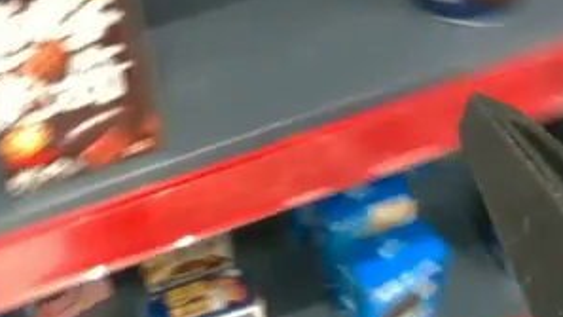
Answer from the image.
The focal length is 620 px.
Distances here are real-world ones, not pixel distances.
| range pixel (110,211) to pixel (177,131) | 6.0 cm |
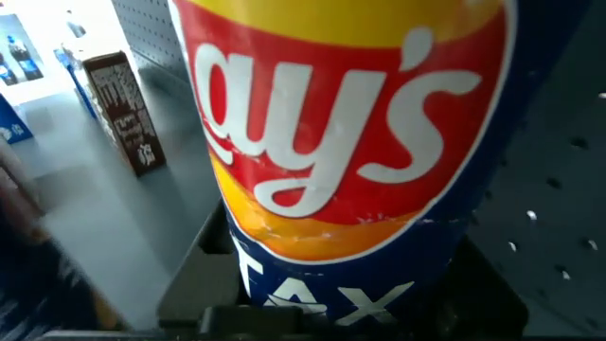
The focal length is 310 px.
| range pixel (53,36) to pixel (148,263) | 61.1 cm |
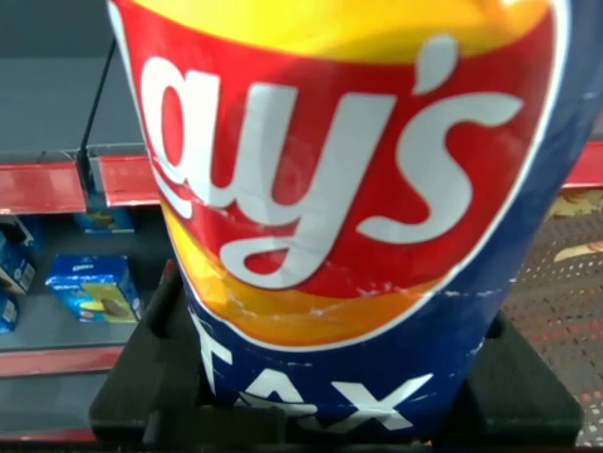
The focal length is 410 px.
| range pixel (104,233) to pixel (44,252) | 10.3 cm |
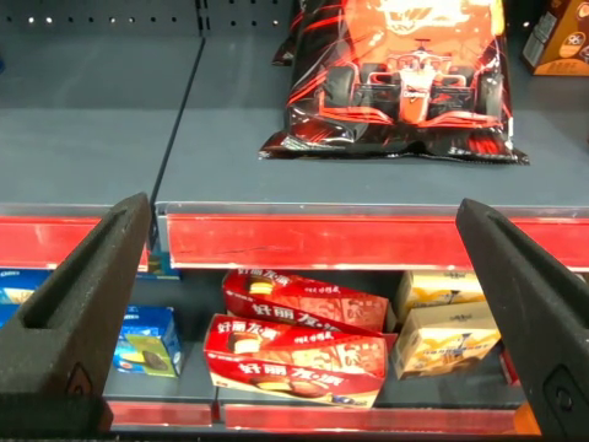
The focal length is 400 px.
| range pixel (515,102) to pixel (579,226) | 14.0 cm |
